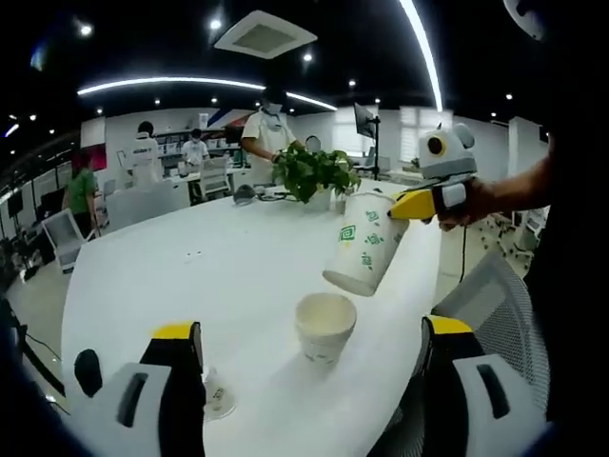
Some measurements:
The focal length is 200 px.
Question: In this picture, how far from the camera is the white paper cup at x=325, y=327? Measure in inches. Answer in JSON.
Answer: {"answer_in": 8.0}

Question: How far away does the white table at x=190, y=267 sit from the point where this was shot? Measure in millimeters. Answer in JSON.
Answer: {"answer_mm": 473}

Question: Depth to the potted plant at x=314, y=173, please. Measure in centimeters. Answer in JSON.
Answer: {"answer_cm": 81.5}

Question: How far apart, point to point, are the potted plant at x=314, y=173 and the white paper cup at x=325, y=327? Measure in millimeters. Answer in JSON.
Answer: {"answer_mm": 698}

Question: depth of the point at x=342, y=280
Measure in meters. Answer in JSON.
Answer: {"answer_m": 0.162}

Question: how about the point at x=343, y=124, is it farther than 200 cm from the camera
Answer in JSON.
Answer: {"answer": true}

